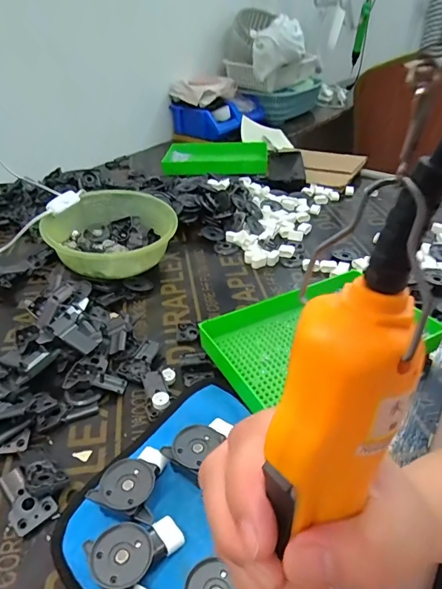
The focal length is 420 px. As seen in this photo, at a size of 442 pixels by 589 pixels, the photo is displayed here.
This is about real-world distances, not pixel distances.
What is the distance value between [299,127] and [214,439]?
1.212 metres

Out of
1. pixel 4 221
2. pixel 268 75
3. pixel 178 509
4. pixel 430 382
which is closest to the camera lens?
pixel 178 509

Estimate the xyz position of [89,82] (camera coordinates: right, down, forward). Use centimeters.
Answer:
(-45.7, -73.6, 144.8)

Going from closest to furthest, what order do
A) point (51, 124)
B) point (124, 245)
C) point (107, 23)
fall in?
1. point (124, 245)
2. point (107, 23)
3. point (51, 124)

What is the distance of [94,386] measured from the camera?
435 millimetres

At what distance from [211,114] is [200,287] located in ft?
2.379

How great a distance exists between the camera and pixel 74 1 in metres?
1.303

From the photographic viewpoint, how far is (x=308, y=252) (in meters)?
0.681

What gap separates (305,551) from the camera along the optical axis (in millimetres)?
132

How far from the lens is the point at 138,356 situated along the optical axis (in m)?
0.485

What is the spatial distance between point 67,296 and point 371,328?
49.3 centimetres

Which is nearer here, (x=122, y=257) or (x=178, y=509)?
(x=178, y=509)

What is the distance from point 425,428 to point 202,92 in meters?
1.044

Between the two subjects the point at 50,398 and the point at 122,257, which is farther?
the point at 122,257

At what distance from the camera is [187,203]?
74.5 cm

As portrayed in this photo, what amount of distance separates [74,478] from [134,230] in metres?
0.397

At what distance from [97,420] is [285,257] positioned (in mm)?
380

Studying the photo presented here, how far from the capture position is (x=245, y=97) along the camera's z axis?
1235mm

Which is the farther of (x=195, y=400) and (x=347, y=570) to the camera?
(x=195, y=400)

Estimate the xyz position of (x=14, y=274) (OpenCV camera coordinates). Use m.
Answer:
(-0.310, -0.031, 0.625)

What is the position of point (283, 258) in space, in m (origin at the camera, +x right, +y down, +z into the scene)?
(0.099, -0.057, 0.660)

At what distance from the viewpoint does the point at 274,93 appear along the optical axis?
1.257 metres

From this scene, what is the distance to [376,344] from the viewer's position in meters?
0.110
